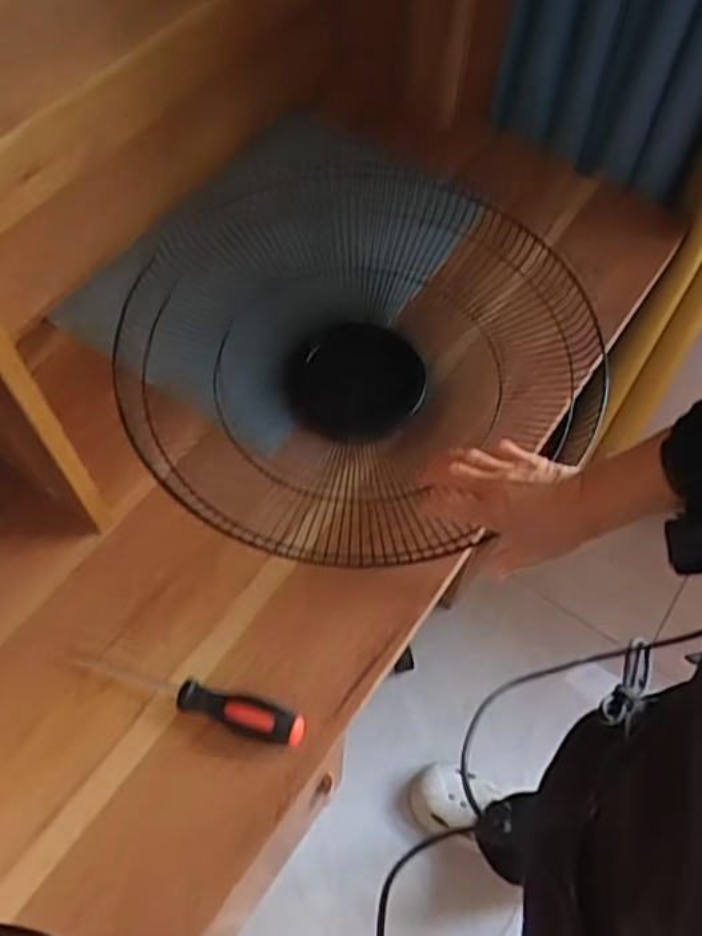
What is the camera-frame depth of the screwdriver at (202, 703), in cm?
57.6
